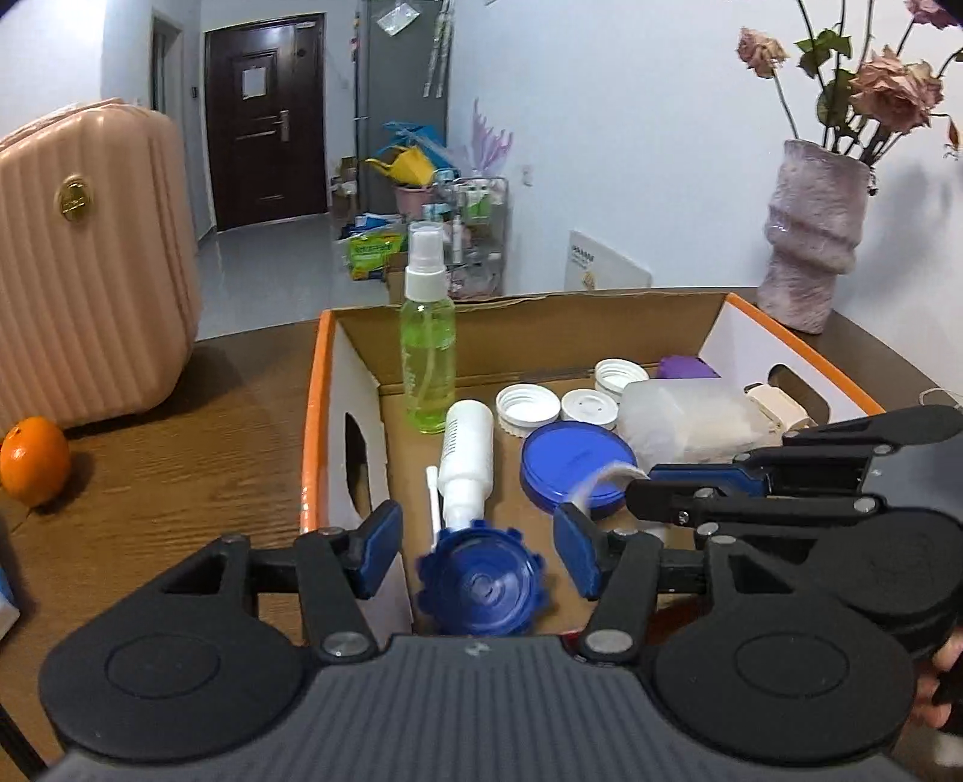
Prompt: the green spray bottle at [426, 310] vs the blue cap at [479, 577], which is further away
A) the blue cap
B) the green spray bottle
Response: B)

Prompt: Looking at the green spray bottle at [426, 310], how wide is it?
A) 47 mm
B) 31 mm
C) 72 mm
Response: B)

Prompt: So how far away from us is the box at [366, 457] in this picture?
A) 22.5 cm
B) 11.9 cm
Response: A)

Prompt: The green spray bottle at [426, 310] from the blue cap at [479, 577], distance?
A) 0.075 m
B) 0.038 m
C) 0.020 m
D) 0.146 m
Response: D)

